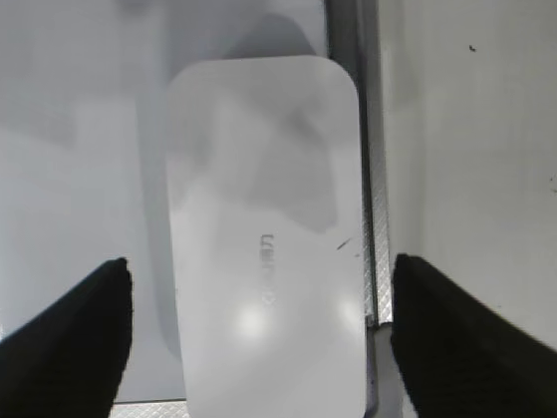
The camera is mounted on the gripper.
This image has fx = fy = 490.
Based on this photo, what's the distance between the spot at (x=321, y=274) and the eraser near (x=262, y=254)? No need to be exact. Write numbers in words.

nineteen millimetres

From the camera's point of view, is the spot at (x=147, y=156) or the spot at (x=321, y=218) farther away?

the spot at (x=147, y=156)

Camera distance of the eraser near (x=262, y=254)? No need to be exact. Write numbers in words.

one hundred fifty-three millimetres

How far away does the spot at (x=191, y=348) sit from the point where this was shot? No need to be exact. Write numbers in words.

one hundred sixty-two millimetres

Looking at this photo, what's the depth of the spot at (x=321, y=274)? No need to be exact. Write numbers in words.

one hundred fifty-four millimetres

